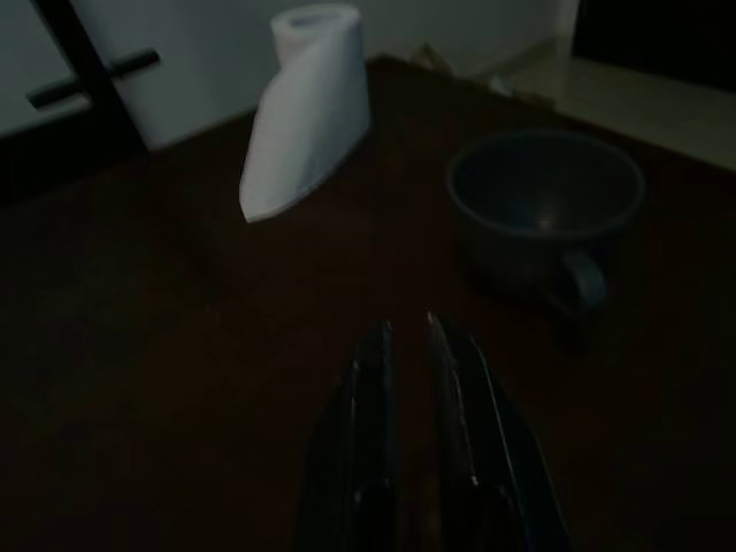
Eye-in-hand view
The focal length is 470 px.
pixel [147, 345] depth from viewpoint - 0.289 m
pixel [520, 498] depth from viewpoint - 0.065 m
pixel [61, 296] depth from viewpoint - 0.339 m
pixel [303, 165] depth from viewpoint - 0.382 m
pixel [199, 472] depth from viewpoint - 0.224 m
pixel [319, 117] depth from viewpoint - 0.380 m
